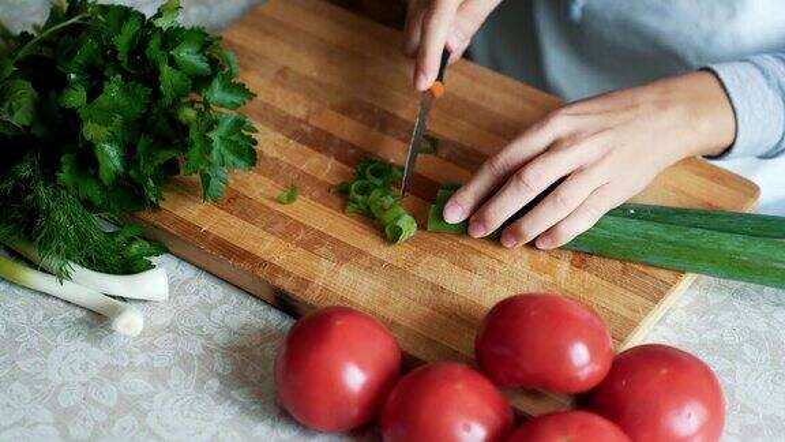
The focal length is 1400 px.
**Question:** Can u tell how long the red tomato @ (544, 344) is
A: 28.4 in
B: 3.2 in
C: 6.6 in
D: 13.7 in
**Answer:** B

